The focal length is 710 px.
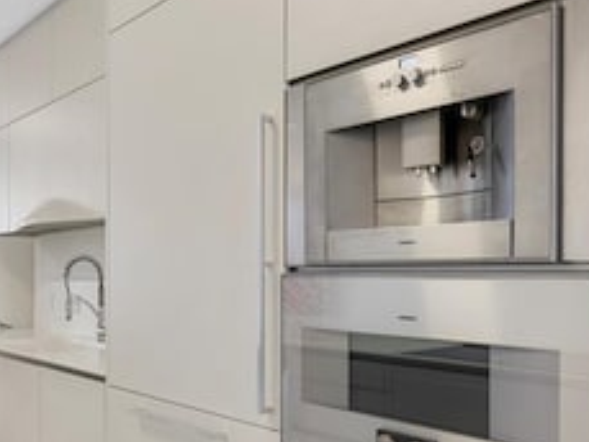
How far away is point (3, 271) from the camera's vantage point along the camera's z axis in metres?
4.10

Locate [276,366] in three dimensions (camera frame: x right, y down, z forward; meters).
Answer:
(-0.06, 0.38, 1.78)

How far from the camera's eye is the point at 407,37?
158 centimetres

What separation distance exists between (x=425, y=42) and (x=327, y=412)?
829 mm

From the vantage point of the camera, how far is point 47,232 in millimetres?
4014

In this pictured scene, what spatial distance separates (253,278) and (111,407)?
883 millimetres

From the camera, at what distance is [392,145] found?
1724 mm

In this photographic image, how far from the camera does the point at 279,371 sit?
5.82 feet

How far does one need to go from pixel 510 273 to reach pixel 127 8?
1676mm

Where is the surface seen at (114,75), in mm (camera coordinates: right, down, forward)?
(-652, -505, 2490)

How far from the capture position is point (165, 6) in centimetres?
227

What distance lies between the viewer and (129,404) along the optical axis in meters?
2.24

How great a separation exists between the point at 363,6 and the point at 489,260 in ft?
2.12

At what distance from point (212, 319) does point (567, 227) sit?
98 cm

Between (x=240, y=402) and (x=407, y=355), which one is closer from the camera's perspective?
(x=407, y=355)

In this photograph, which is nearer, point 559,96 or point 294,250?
point 559,96

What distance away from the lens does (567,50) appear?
4.41ft

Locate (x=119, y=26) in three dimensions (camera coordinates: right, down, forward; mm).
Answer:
(-629, -668, 2483)

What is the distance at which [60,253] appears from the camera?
3.97m

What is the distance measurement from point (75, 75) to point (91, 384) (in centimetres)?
156
